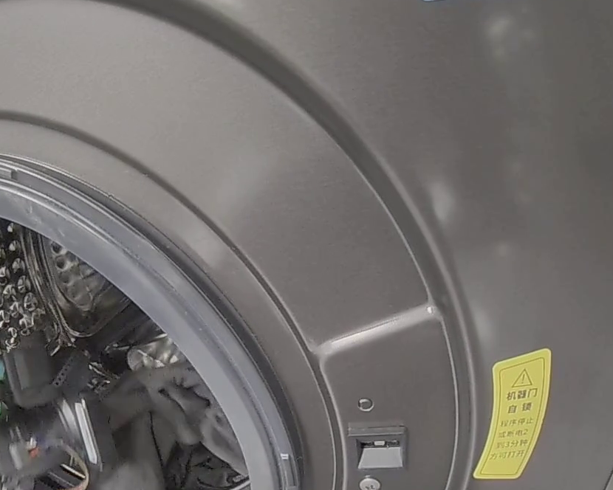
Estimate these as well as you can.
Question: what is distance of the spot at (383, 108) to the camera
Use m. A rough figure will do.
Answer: 0.10 m.

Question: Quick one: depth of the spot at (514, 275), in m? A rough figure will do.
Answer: Maybe 0.10 m.

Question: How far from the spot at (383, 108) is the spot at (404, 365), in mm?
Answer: 77 mm or so.

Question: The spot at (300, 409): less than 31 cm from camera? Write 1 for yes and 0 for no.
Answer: 1

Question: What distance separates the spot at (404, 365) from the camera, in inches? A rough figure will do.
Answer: Its depth is about 5 in.

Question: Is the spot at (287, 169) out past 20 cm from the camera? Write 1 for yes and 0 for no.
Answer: 0

